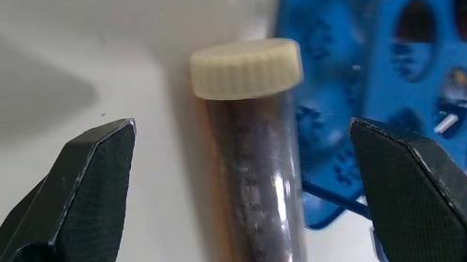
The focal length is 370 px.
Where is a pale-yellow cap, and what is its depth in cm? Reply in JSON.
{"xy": [246, 69], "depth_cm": 11.4}
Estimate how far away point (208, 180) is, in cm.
14.3
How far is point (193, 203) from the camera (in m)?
0.14
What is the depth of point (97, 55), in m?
0.11
